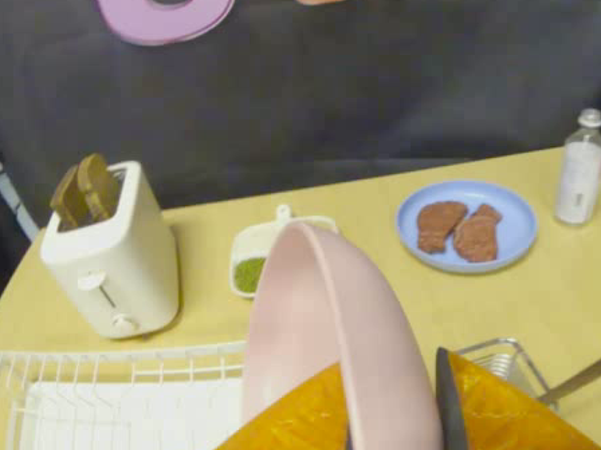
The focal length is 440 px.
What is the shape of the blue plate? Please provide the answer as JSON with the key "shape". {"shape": "round"}
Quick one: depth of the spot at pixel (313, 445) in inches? approx. 3.5 in
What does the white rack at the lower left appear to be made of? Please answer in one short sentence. The rack appears to be made of white-coated wire.
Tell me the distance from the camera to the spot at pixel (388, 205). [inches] approx. 28.3 in
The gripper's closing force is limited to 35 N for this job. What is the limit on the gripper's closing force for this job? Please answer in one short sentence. The gripper's closing force is limited to 35 N.
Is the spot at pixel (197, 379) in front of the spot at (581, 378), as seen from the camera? no
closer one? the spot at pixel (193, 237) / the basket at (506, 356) the basket at (506, 356)
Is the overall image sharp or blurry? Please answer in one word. Blurry
